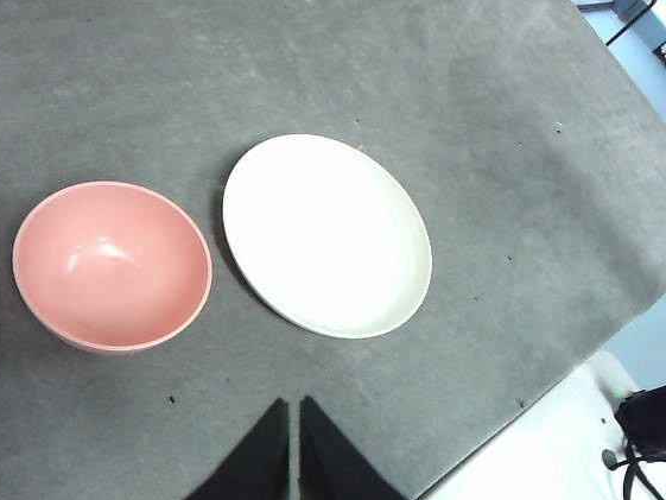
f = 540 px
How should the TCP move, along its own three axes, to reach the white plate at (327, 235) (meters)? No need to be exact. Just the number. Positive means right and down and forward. (0.03, 0.06, 0.37)
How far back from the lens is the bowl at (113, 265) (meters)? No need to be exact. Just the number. 0.40
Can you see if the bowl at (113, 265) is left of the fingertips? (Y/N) Y.
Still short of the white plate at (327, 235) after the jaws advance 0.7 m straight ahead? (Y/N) N.
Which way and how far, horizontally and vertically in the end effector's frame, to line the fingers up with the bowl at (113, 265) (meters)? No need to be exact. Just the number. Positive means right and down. (-0.14, 0.06)
